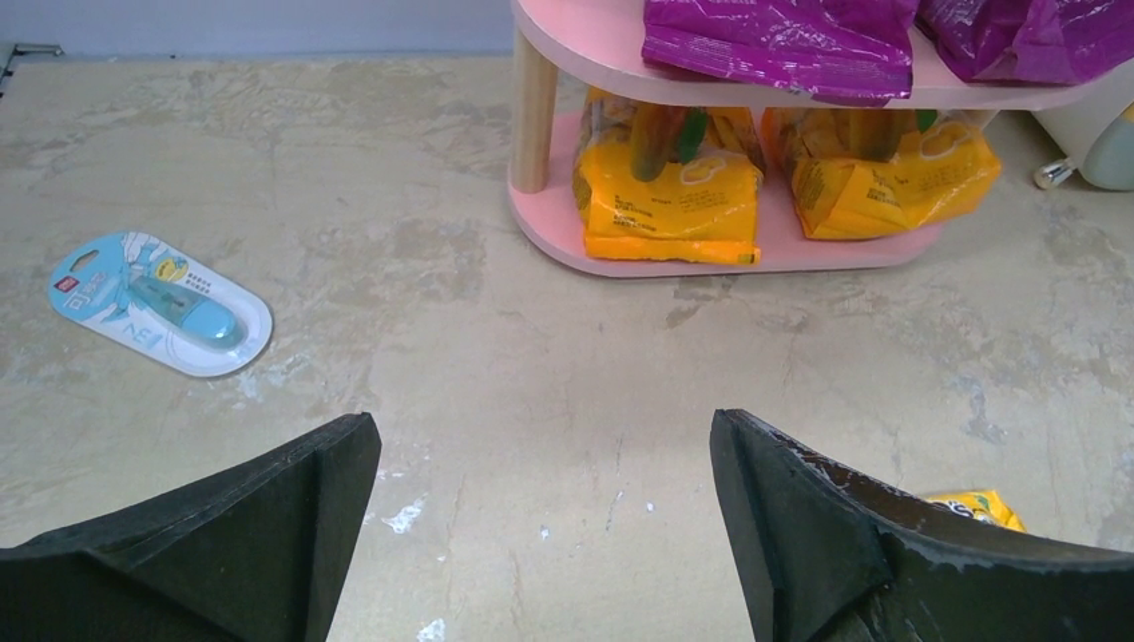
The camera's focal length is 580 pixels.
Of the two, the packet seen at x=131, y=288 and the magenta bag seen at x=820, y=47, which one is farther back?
the packet
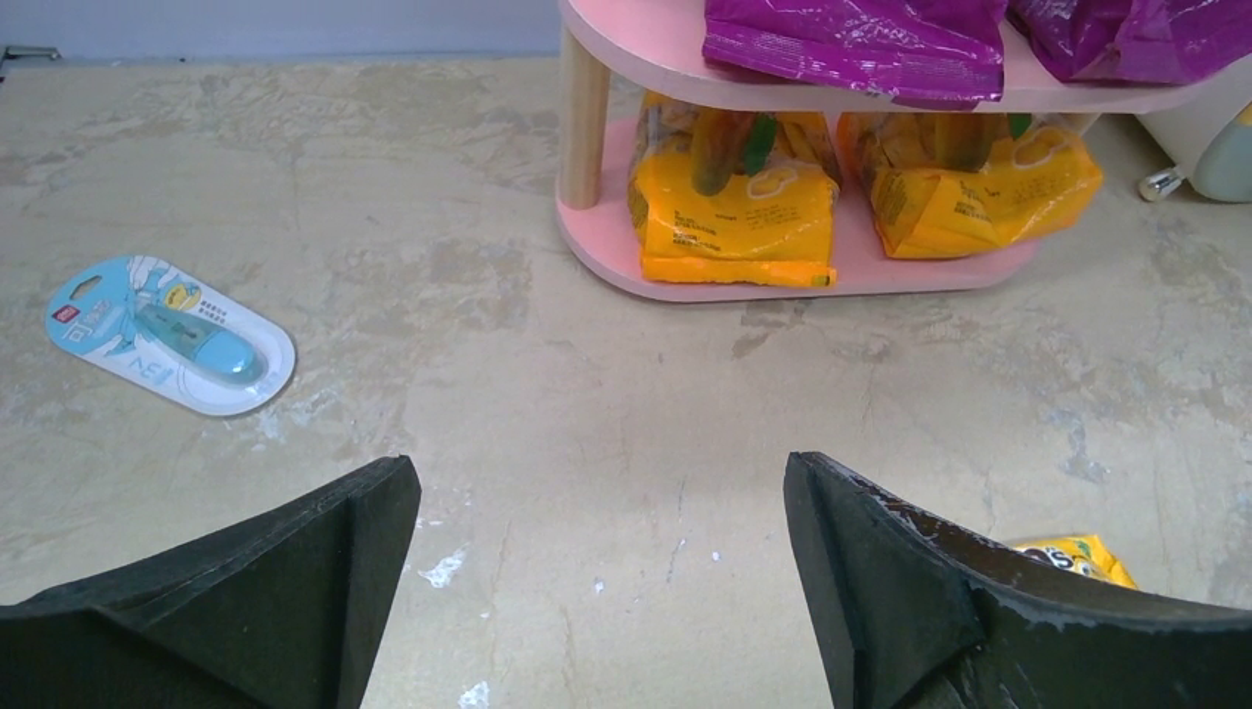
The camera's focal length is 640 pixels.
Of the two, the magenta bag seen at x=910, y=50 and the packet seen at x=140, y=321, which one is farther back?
the packet
